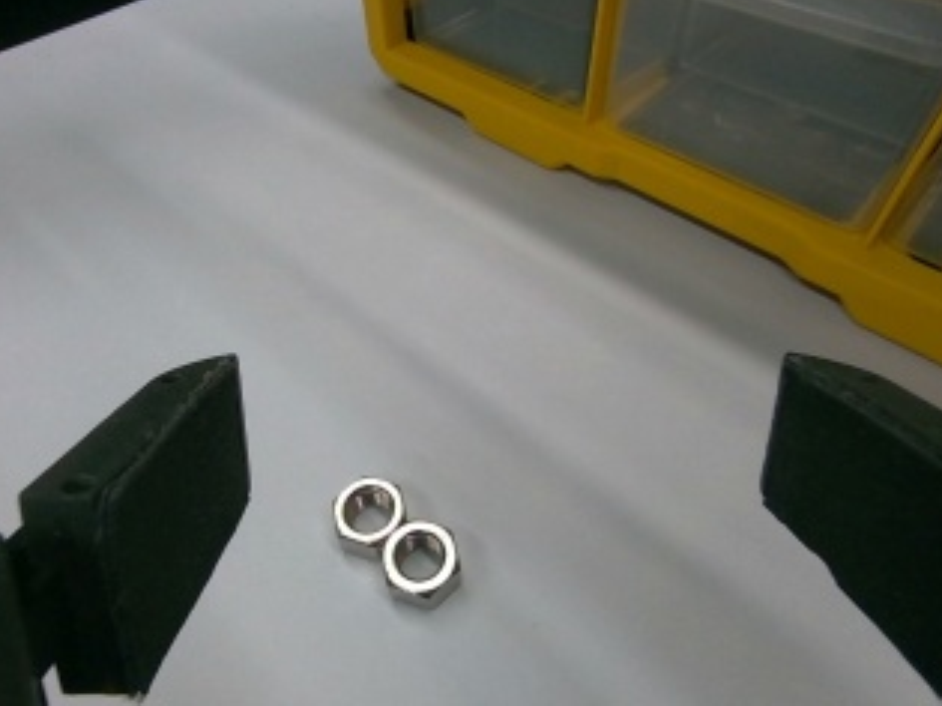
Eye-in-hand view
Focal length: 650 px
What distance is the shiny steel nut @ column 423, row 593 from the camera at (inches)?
6.9 inches

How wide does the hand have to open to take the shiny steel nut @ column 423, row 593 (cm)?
2.1 centimetres

